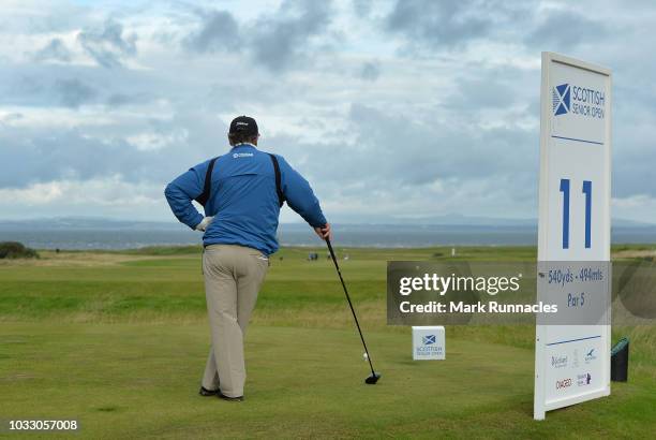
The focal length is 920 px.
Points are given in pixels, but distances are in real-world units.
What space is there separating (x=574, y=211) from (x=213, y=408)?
3.29 metres

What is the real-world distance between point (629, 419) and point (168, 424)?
3.82 metres

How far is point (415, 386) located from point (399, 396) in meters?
0.57

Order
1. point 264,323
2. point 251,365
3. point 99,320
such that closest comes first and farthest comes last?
point 251,365, point 264,323, point 99,320

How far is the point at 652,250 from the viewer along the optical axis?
67250 millimetres

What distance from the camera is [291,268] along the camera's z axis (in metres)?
42.8

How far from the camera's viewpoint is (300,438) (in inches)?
244

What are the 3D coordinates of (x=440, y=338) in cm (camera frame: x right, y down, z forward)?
(124, 131, 1016)

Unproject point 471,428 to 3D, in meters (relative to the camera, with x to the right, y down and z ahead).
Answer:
(1.05, 1.53, 6.75)

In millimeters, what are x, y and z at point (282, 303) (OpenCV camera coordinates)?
(-1326, 2418, 26750)

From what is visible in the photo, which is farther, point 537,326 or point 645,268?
point 645,268

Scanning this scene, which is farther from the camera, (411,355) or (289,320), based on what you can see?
(289,320)

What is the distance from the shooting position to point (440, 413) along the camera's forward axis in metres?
7.05

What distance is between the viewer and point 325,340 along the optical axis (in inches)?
500

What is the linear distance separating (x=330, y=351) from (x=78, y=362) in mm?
3086

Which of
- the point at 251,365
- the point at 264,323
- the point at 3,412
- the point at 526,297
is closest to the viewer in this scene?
the point at 3,412

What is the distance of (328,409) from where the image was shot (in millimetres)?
7043

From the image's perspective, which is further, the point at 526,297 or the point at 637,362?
the point at 526,297

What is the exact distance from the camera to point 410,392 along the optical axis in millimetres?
7918

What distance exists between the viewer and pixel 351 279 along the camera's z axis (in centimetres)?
3388

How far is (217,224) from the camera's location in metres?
7.44

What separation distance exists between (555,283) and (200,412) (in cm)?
299

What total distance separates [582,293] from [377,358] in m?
3.29
